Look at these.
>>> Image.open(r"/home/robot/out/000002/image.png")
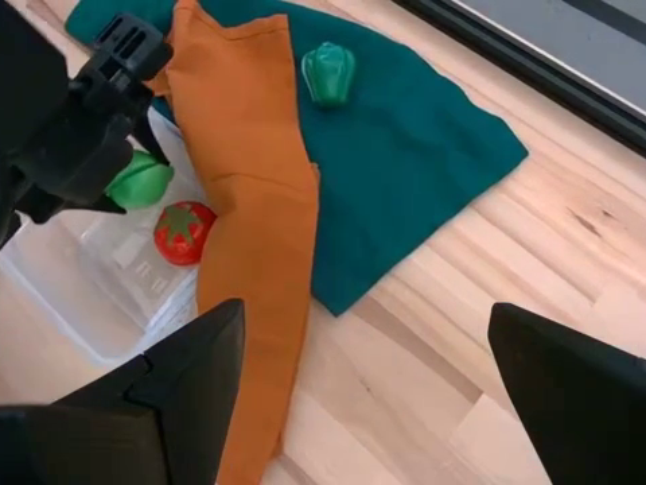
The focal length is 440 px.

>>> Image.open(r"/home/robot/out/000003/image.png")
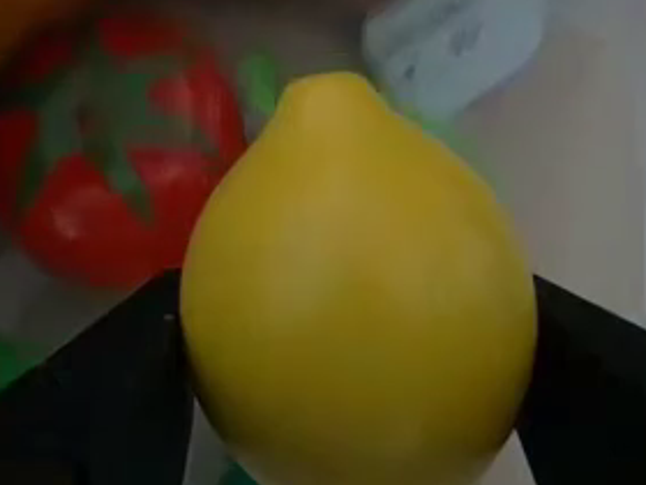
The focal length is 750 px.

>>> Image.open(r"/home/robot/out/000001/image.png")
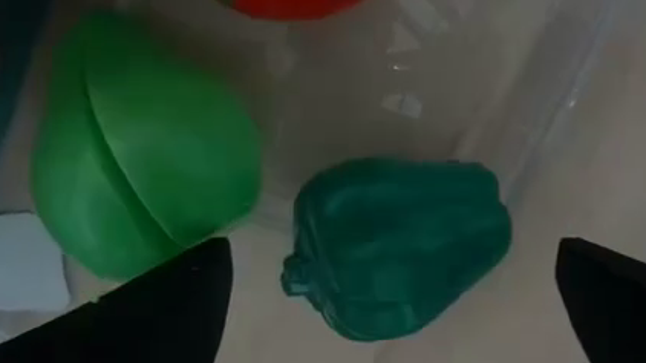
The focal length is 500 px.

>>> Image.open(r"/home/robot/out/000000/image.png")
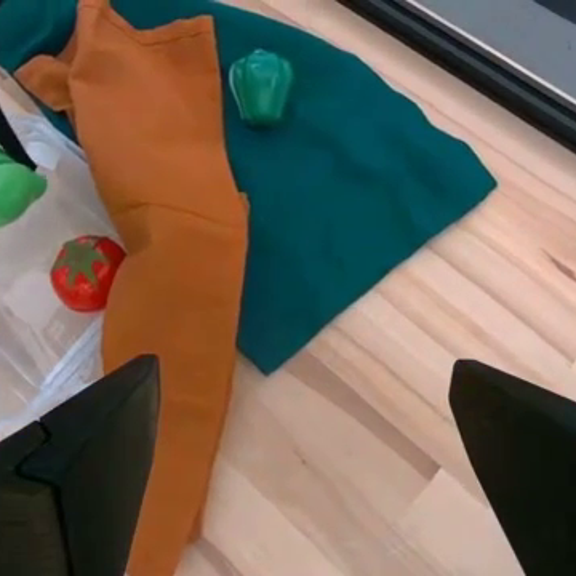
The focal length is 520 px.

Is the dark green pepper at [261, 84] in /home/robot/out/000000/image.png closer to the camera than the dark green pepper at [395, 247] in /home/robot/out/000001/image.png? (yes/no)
no
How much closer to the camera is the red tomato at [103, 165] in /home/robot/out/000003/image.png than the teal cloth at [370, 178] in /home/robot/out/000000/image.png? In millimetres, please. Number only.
258
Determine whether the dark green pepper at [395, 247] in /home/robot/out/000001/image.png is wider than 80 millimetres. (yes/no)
no
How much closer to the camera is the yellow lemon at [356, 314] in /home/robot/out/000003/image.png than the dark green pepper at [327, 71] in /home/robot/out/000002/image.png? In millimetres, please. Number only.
310
